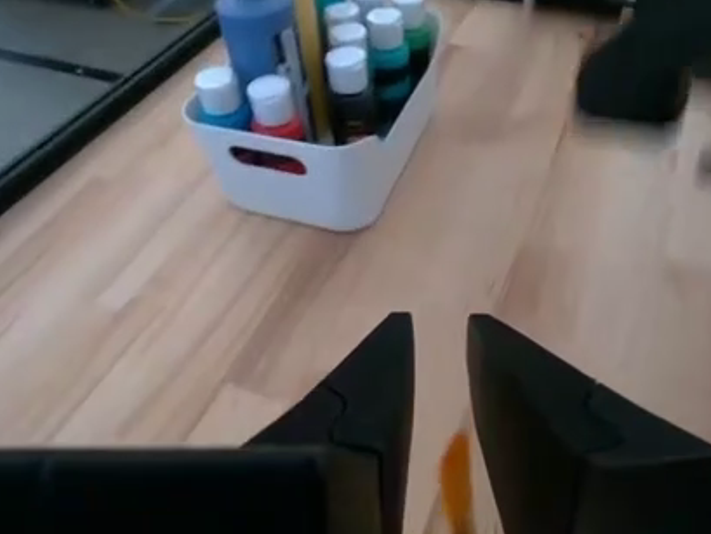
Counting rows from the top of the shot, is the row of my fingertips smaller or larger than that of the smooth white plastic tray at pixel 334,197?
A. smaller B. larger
B. larger
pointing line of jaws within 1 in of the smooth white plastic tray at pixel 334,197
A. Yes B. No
B. No
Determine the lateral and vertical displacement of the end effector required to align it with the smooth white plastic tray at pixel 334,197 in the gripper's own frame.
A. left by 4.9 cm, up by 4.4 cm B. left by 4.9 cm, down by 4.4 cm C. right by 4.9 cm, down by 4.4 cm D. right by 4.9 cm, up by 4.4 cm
B. left by 4.9 cm, down by 4.4 cm
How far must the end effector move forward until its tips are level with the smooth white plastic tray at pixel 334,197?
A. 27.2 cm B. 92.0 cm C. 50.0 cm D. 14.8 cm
A. 27.2 cm
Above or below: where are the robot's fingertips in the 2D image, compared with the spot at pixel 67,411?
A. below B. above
B. above
